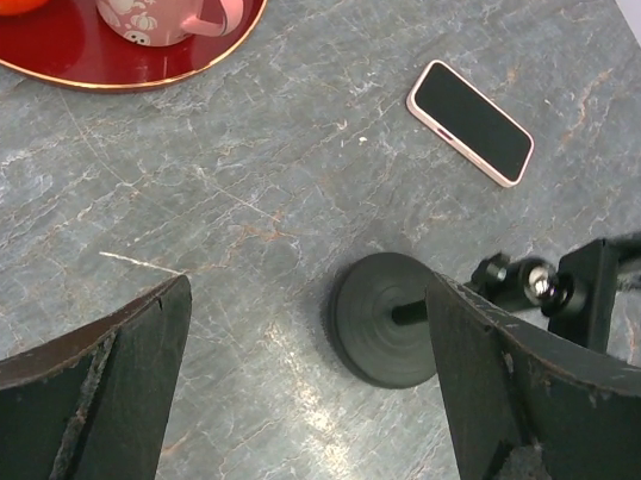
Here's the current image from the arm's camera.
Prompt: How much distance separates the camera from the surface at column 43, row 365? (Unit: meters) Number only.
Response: 0.081

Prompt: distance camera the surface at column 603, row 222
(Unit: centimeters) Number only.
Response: 55.3

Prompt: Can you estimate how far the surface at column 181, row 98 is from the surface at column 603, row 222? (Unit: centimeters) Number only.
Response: 49.1

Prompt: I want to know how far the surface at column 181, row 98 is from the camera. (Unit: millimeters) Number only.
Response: 397

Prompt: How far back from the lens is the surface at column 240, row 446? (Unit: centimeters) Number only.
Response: 35.5

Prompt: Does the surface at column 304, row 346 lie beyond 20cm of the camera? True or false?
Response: True

